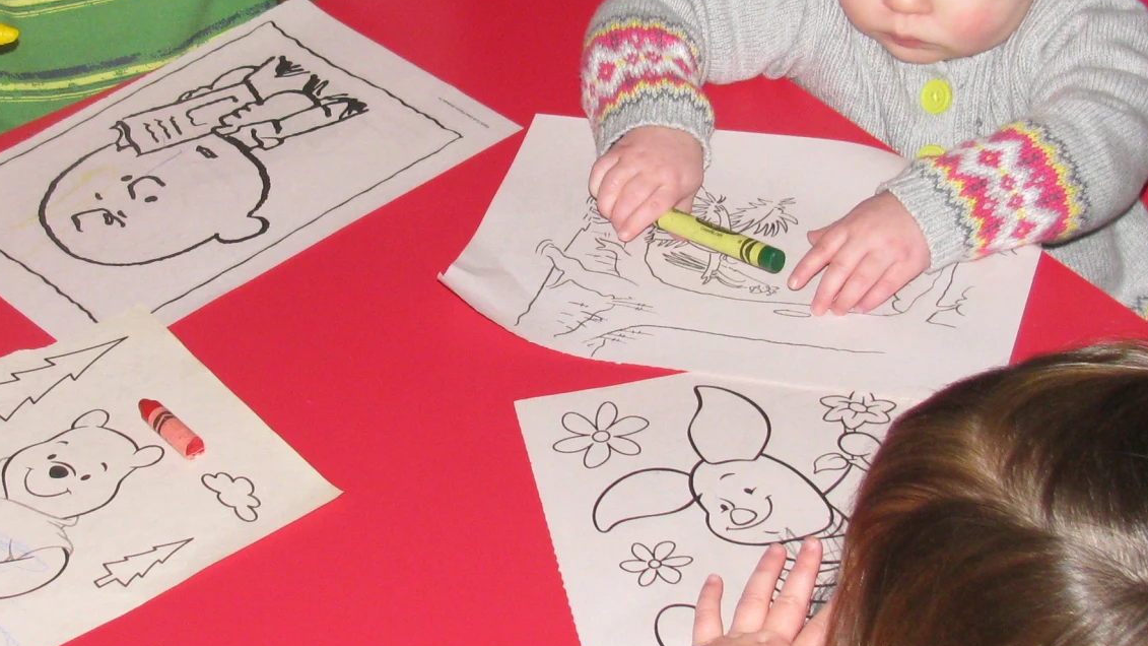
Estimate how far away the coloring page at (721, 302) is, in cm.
111.6
